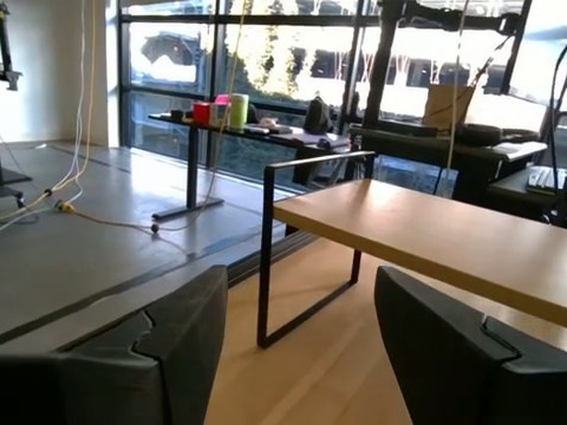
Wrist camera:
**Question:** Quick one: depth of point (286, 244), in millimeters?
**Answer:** Its depth is about 615 millimeters.

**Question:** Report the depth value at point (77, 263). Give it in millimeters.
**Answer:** Somewhere near 2182 millimeters.

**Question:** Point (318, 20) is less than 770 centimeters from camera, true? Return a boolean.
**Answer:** true

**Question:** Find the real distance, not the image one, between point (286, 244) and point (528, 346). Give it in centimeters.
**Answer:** ~55.3 centimeters

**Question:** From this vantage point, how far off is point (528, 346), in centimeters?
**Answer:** It's roughly 6.4 centimeters from the lens.

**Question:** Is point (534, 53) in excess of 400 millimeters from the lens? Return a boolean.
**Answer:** true

